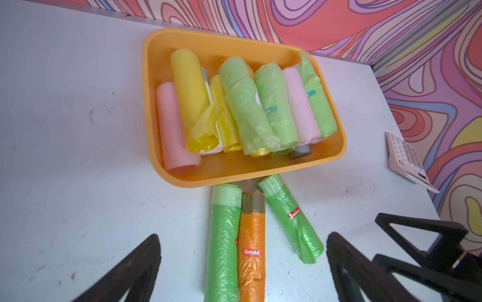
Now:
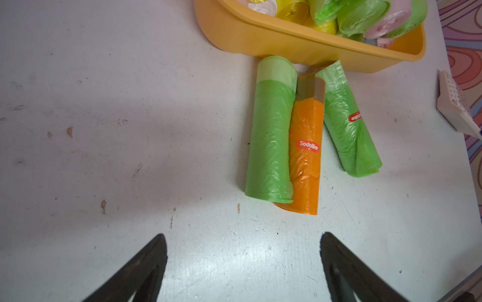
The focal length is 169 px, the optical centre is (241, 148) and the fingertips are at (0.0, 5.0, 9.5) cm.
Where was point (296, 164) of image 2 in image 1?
[242, 270]
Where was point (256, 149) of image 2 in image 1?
[210, 262]
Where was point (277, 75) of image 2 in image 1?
[223, 200]
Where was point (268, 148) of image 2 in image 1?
[217, 263]
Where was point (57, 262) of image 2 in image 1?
out of view
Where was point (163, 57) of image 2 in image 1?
[141, 199]
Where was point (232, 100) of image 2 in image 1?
[194, 217]
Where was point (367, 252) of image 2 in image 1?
out of view
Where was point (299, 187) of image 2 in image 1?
[243, 293]
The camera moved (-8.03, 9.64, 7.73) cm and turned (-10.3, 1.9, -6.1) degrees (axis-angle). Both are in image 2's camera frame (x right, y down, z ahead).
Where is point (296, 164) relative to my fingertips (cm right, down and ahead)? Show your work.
Match in image 1: (242, 270)
Lens distortion: small
With the camera's turn undone = (242, 270) rotated by (10.3, -1.9, 6.1) degrees = (226, 228)
Shift in x = 226 - 296 = -70 px
Pixels from centre = 226 - 241 = -15 px
Depth = (focal length × move right - pixels from centre × move ahead) / shift = (169 × (-8.03) - (-15) × 7.73) / (-70) = (-1357.07 - (-115.95)) / (-70) = -1241.12 / (-70) = 17.7 cm
Right of the camera = (x - centre x) × depth / focal length = (296 - 241) × 17.7 / 169 = 5.8 cm
Down from the camera = (y - centre y) × depth / focal length = (164 - 148) × 17.7 / 169 = 1.7 cm
Offset = (right, down, depth) - fingertips = (5.8, 1.7, 17.7) - (0.0, 5.0, 9.5) = (5.8, -3.3, 8.2) cm
Between the fingers? no
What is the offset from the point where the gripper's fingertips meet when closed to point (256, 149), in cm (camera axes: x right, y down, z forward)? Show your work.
Match in image 1: (210, 262)
Lens distortion: small, but non-square pixels can throw off triangulation
Depth ≈ 17.5 cm
Right of the camera = (x - centre x) × depth / focal length = (256 - 241) × 17.5 / 169 = 1.6 cm
Down from the camera = (y - centre y) × depth / focal length = (149 - 148) × 17.5 / 169 = 0.1 cm
Offset = (right, down, depth) - fingertips = (1.6, 0.1, 17.5) - (0.0, 5.0, 9.5) = (1.6, -4.9, 8.0) cm
Between the fingers? no
